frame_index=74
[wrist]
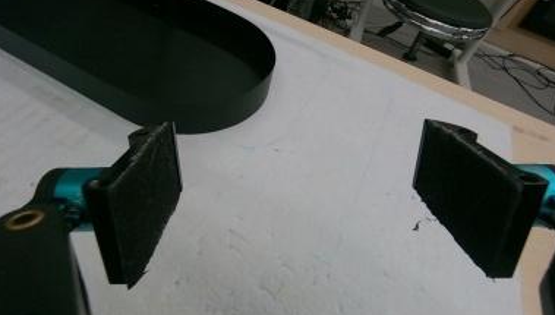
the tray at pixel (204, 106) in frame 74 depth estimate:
22.7 cm
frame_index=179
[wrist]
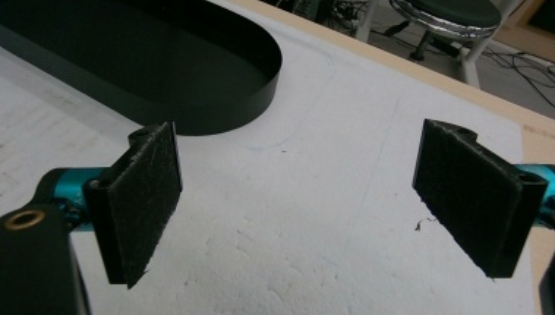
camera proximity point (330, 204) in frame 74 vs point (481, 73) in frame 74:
point (330, 204) in frame 74
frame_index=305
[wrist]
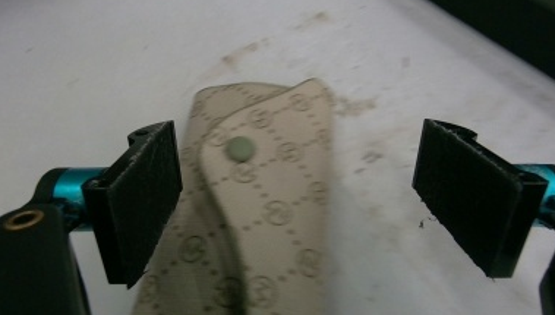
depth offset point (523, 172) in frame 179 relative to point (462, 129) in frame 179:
-2.3 cm
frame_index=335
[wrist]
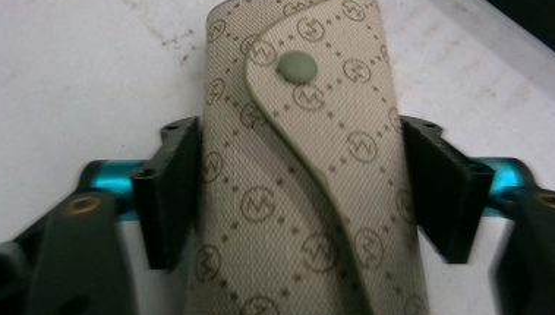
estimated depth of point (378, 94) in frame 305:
16.7 cm
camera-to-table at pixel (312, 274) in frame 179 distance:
18.9 cm
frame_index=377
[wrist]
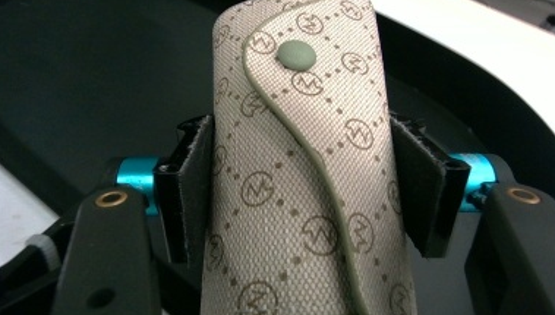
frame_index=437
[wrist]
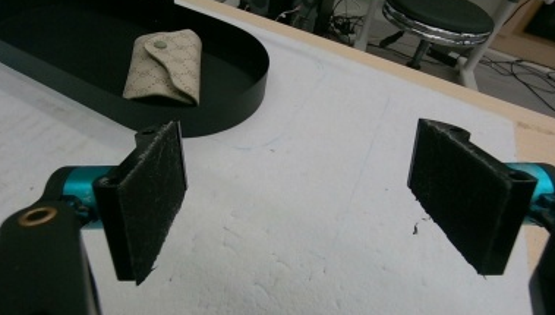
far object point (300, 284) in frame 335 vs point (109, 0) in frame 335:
point (109, 0) in frame 335
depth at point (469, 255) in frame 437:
8.7 cm
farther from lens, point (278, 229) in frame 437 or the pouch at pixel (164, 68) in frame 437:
the pouch at pixel (164, 68) in frame 437
